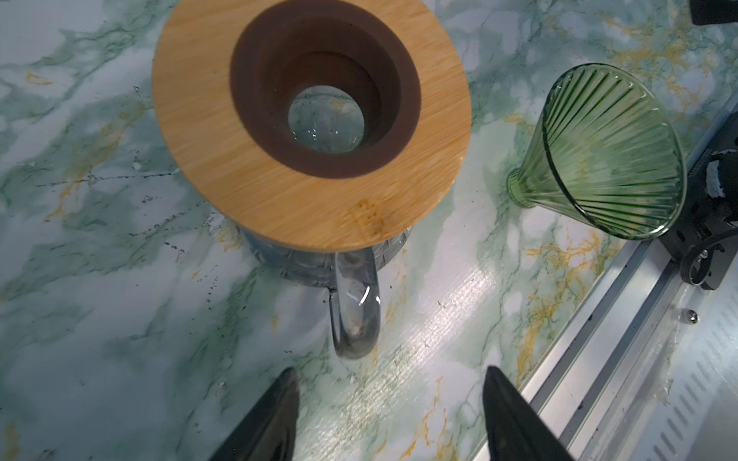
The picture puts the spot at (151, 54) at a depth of 0.193m.
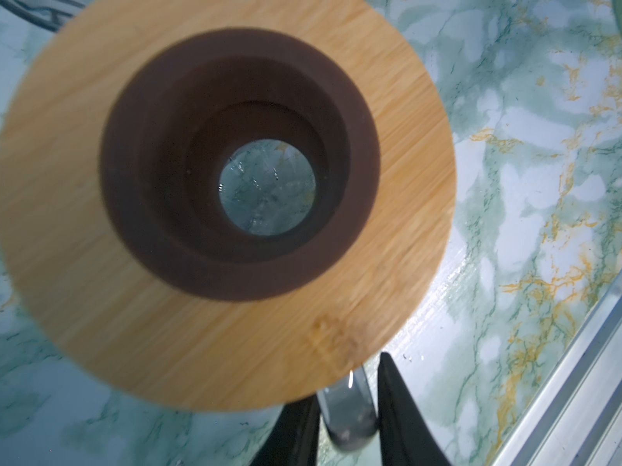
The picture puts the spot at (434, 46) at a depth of 0.180m.
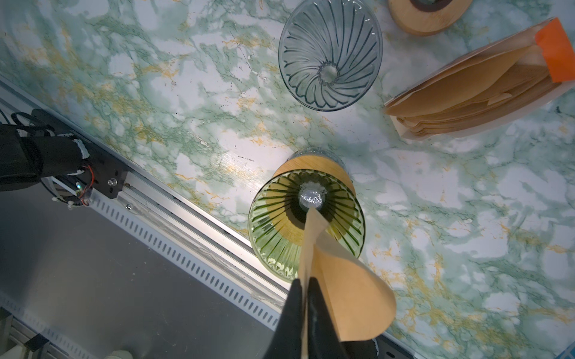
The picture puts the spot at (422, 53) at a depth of 0.272m.
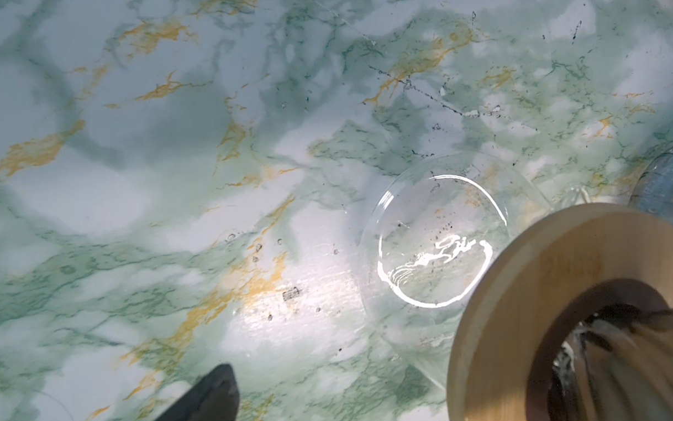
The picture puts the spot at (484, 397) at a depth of 0.103m.
